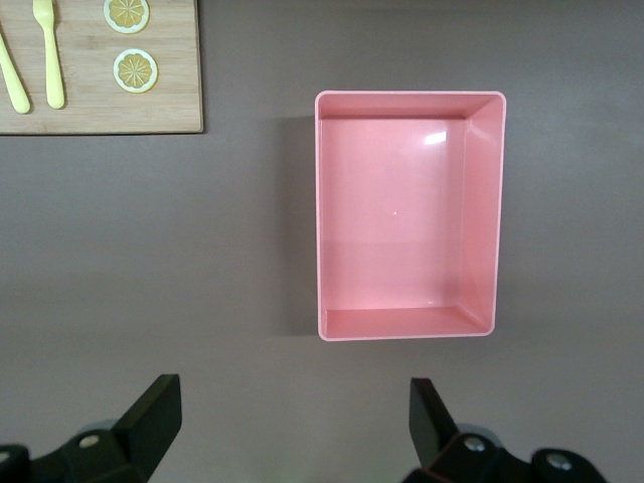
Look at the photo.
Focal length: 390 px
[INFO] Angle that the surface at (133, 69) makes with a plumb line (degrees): 90
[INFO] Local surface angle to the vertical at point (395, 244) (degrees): 90
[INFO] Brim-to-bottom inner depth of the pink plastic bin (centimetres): 10
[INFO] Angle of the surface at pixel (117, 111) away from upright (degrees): 89
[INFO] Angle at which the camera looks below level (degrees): 82
